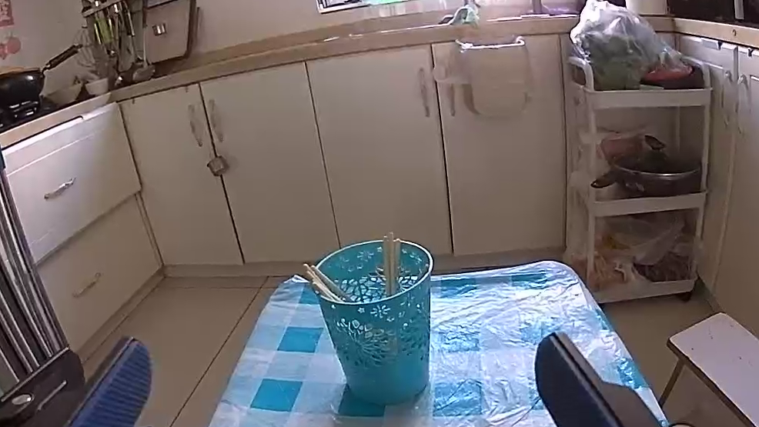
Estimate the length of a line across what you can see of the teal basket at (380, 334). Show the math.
Actual size ≈ 19.1 cm
Edge pixels: (370, 401), (376, 240)
Size in the image = √((376 − 370)² + (401 − 240)²) = 161 px
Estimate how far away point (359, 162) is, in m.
1.444
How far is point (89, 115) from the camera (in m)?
1.377
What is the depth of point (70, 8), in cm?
181.2
